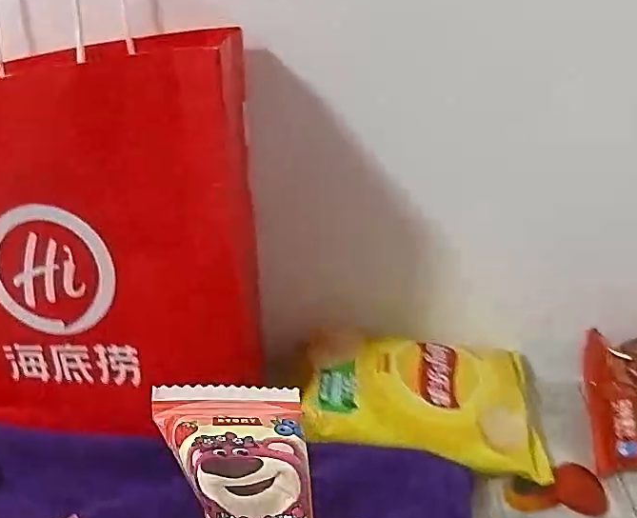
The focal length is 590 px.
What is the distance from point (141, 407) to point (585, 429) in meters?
0.341

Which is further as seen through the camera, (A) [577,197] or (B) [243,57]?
(A) [577,197]

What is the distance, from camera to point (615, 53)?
0.358 m

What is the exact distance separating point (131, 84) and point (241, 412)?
189mm

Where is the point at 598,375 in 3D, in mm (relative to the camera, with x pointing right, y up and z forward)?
(226, -81, 427)

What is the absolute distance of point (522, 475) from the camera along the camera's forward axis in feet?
1.190

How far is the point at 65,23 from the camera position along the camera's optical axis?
343 mm

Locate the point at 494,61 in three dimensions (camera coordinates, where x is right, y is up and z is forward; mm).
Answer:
(117, 137, 367)

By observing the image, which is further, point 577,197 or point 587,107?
point 577,197

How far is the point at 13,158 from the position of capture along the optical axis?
0.914 ft

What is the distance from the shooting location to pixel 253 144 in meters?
0.393

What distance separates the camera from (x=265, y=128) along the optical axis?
38.8 centimetres

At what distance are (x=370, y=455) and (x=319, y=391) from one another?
0.059m

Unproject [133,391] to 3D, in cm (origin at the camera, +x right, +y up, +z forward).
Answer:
(-11.5, -8.0, 34.4)

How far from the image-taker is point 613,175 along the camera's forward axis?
401mm

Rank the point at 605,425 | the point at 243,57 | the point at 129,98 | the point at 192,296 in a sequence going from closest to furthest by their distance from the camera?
the point at 129,98 → the point at 192,296 → the point at 243,57 → the point at 605,425

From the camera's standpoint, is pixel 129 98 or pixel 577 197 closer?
pixel 129 98

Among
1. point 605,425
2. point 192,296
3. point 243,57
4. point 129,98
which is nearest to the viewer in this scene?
point 129,98

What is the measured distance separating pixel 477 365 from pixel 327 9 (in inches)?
10.56

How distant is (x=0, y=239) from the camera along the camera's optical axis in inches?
11.85

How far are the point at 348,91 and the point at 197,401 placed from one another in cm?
28.6

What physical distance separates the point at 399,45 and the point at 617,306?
27.5cm

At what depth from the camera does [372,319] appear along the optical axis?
0.456m
